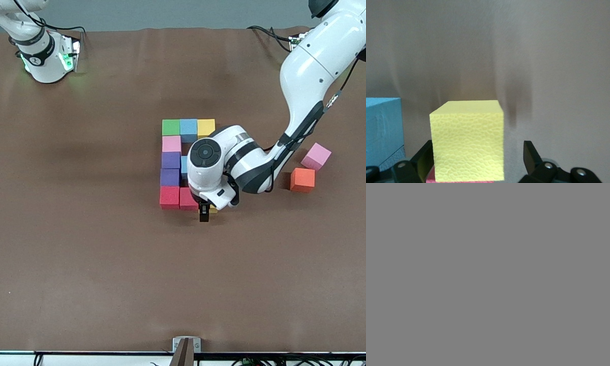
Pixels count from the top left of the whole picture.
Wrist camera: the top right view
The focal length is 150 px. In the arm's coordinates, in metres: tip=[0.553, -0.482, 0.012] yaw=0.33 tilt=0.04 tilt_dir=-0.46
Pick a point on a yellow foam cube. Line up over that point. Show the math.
Yellow foam cube: at (467, 139)
Going straight down, the gripper lands at: (479, 149)
Offset right in the picture ≈ -0.007 m
Offset up in the picture ≈ 0.031 m
Picture right, in the arm's axes = (cos(yaw), sin(yaw)) = (cos(0.33), sin(0.33)) = (0.946, 0.324)
Picture up, in the arm's axes = (-sin(yaw), cos(yaw)) = (-0.324, 0.946)
Move = offset right × picture right + offset up × picture up = -0.007 × (0.946, 0.324) + 0.031 × (-0.324, 0.946) = (-0.017, 0.027) m
Goal = tip + move = (0.553, -0.482) + (-0.017, 0.027) = (0.536, -0.455) m
Length of the move = √((-0.017)² + 0.027²) = 0.032 m
Lined up before the move (within 0.02 m)? 0.032 ≥ 0.02, so no
